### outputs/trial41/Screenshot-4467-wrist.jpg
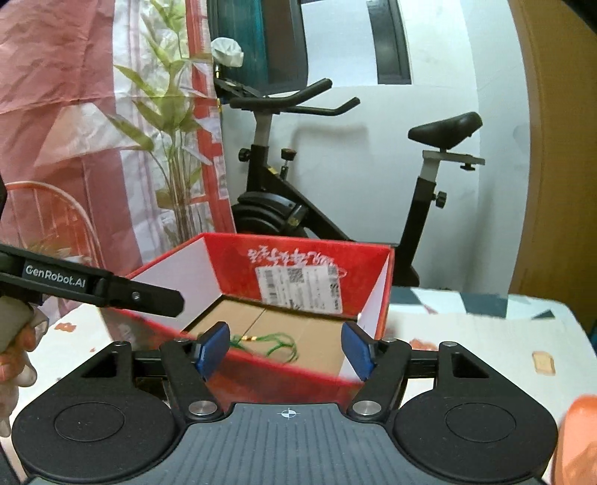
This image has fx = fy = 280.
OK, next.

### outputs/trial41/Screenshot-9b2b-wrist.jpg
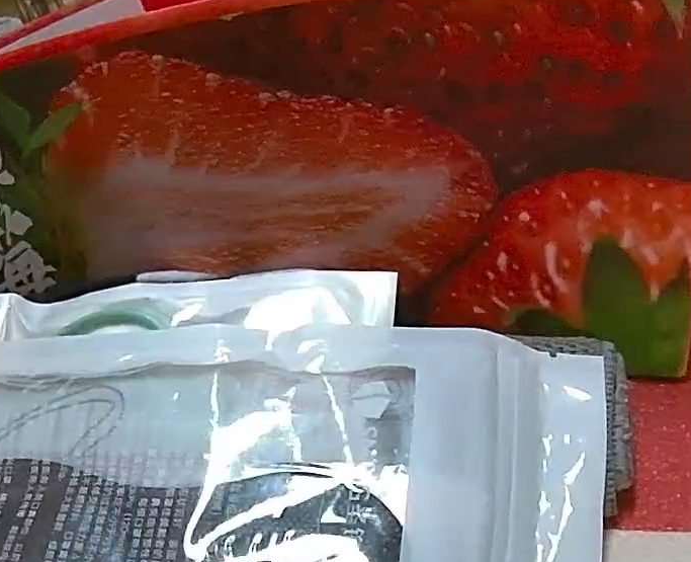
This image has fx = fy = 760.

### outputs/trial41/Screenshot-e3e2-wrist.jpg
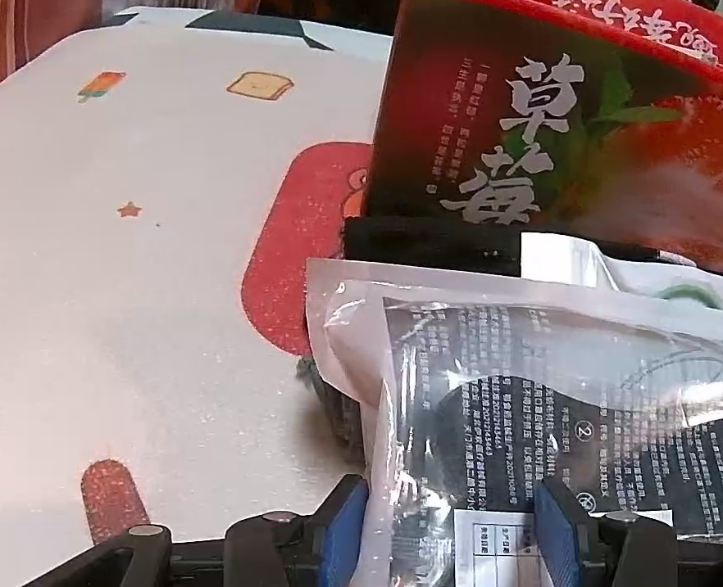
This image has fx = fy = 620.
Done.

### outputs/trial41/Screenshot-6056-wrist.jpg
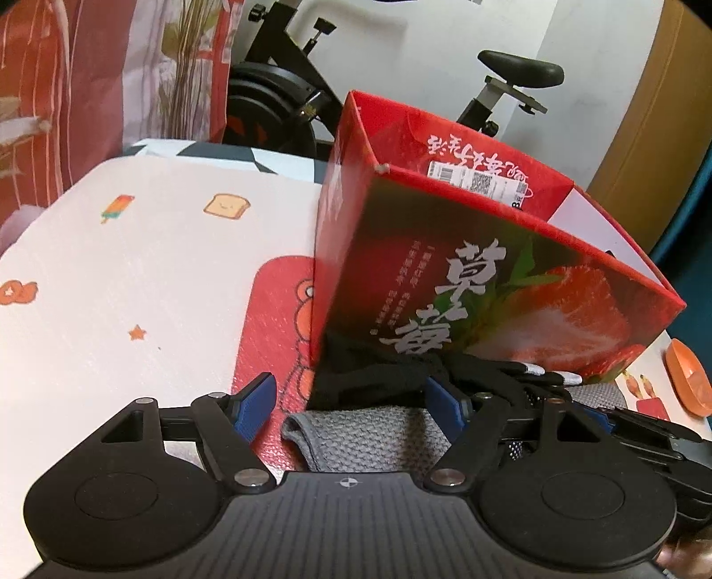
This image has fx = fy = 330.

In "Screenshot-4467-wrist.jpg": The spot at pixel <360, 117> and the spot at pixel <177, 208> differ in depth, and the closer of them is the spot at pixel <177, 208>.
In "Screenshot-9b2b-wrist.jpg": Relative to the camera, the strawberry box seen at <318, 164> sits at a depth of 216 mm.
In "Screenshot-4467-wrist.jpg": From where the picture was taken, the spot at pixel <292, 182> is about 1212 mm away.
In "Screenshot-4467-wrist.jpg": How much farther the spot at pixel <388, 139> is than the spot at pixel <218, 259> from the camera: 523 mm.
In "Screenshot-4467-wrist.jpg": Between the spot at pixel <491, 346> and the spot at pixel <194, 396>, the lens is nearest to the spot at pixel <194, 396>.
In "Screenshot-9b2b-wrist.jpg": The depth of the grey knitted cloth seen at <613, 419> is 181 mm.
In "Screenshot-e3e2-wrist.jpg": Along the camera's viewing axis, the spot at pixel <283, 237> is 285 mm out.
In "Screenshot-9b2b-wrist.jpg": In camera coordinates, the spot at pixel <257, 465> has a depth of 160 mm.
